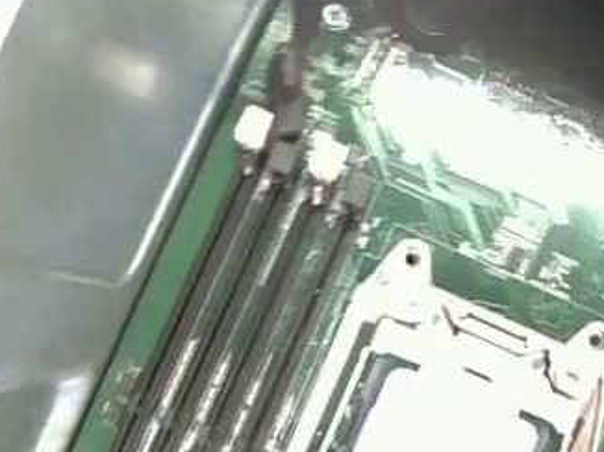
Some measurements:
1. how far away is the cpu cover near 488,338 from the camera in this shot
[A] 6 centimetres
[B] 9 centimetres
[C] 19 centimetres
[D] 13 centimetres
[C]
2. Between the surface at 138,302 and the surface at 121,99, which is further from where the shot was taken?
[A] the surface at 121,99
[B] the surface at 138,302
[B]
3. The surface at 252,156 — depth?
[A] 19 centimetres
[B] 31 centimetres
[A]
4. Depth to the surface at 225,113, please.
[A] 21 centimetres
[B] 98 centimetres
[C] 58 centimetres
[D] 35 centimetres
[A]
5. Estimate the camera's range to the surface at 499,50.
[A] 11 centimetres
[B] 21 centimetres
[B]
6. distance camera the surface at 215,388
[A] 13 centimetres
[B] 20 centimetres
[B]
7. What is the depth value of the surface at 226,373?
[A] 11 centimetres
[B] 20 centimetres
[B]
